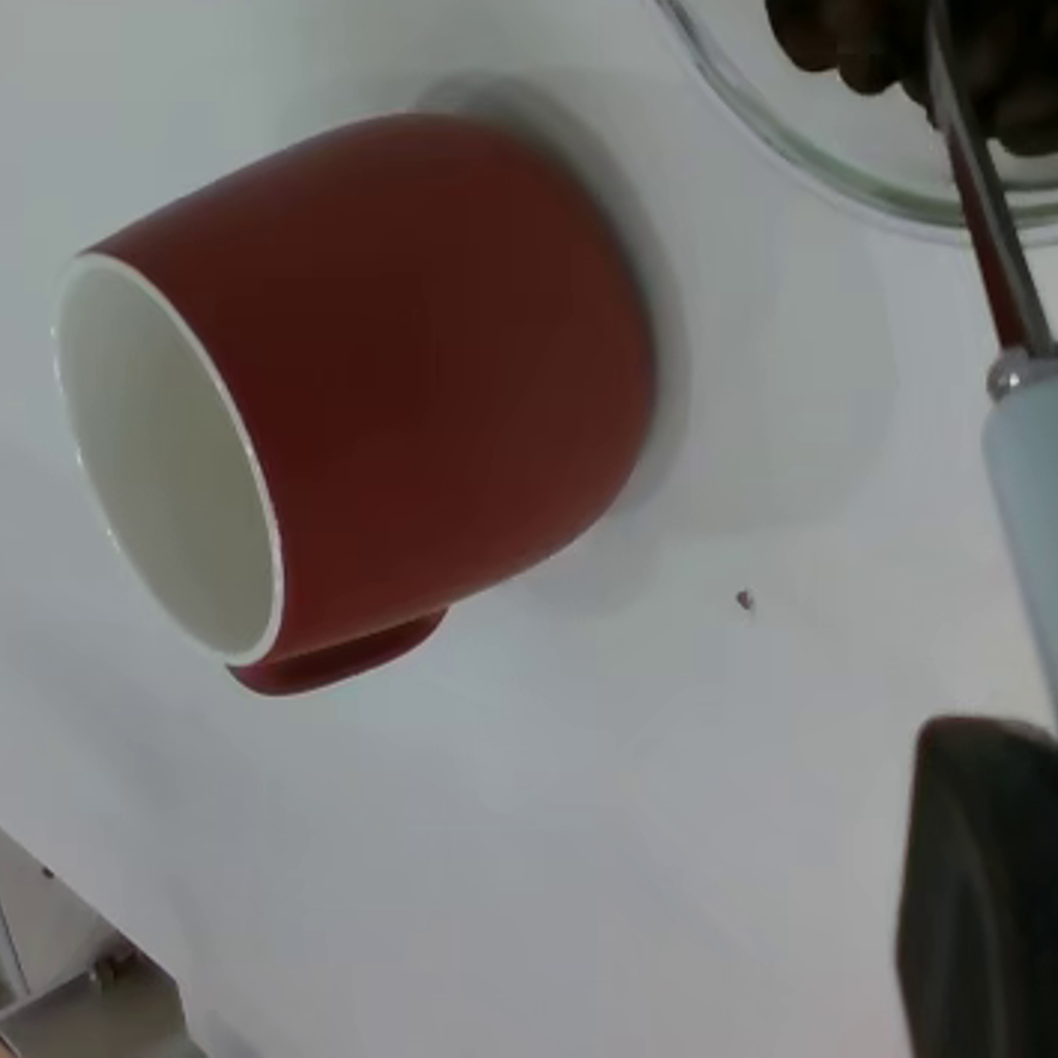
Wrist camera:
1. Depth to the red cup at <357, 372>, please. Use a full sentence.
Relative to the camera, the red cup at <357, 372> sits at a depth of 30.3 cm.
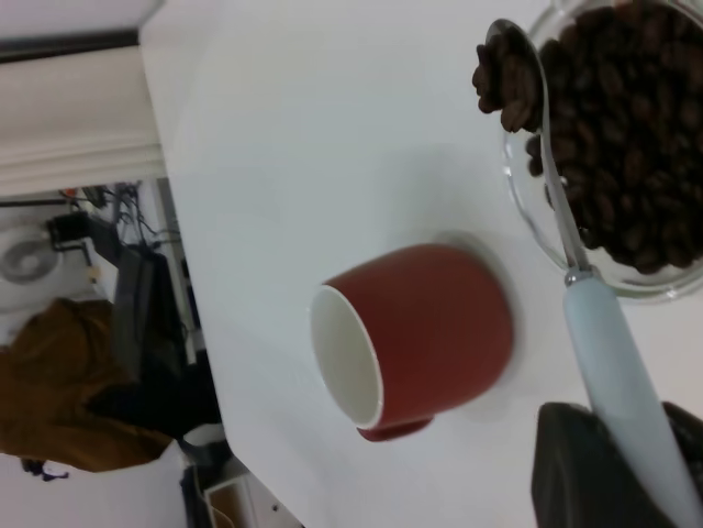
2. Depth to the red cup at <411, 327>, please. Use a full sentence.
Relative to the camera, the red cup at <411, 327> sits at a depth of 33.0 cm.
